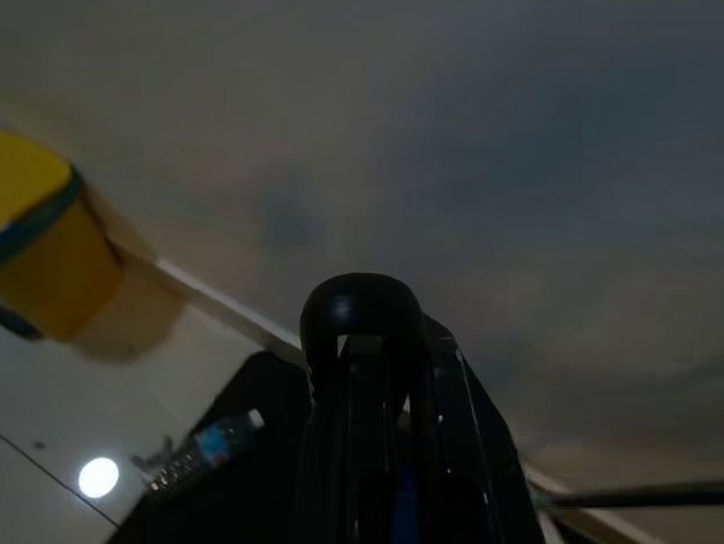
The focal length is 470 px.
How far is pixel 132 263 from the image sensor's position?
2.793 ft

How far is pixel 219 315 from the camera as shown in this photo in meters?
0.82

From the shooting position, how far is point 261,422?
720 mm

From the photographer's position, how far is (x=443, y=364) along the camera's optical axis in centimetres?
7.9

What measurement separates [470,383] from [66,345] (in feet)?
3.02

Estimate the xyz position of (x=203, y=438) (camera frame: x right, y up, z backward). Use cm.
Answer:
(-23.2, -24.3, -68.3)

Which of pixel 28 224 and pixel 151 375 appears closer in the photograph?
pixel 28 224

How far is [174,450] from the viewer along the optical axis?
0.72 meters

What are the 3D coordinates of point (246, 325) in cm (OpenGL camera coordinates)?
(-19.3, -8.9, -78.4)

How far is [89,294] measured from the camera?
0.81 metres

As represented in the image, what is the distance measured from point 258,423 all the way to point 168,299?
0.30 metres

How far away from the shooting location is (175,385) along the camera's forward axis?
30.97 inches

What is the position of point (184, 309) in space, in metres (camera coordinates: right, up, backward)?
(-0.323, -0.068, -0.852)

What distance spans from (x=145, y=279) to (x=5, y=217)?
0.29 metres

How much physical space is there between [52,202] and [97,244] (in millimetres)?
150

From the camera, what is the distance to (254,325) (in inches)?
30.20

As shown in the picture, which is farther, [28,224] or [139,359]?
[139,359]

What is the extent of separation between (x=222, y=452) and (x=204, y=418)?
0.317ft

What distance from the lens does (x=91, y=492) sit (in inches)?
27.04

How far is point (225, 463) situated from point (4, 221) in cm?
44.9
